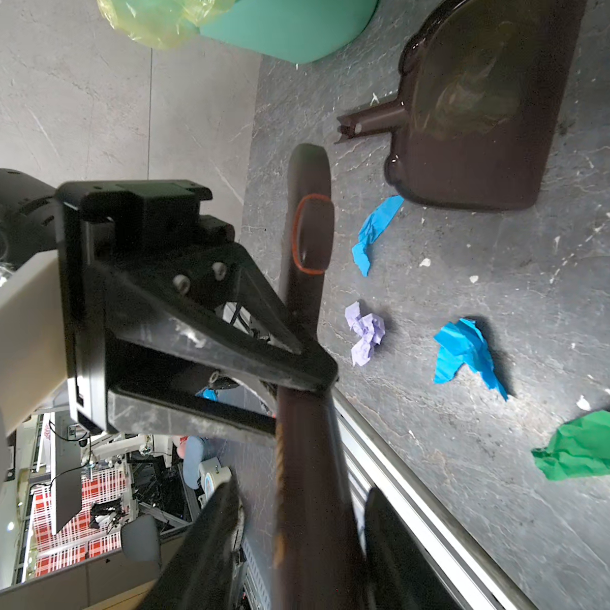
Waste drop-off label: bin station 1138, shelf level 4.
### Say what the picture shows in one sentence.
A gripper is holding a brown handle above a grey surface littered with small colourful crumpled scraps, with a dustpan nearby.

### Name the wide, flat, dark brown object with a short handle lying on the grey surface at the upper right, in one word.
Dustpan

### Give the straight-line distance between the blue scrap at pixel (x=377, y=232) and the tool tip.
Measured from the fingertips, the blue scrap at pixel (x=377, y=232) is 33.0 centimeters away.

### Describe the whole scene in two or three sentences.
A black gripper holds a dark brown handle over a grey, marbled surface scattered with crumpled blue, purple and green scraps. A dark brown dustpan lies near the top right, beside a teal container with a yellowish plastic liner. A cluttered room with a red and white plaid cloth is visible at the lower left.

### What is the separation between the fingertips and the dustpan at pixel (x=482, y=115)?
Measured at the fingertips, my distance to the dustpan at pixel (x=482, y=115) is 31.1 centimeters.

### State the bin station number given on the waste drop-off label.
Bin station 1138

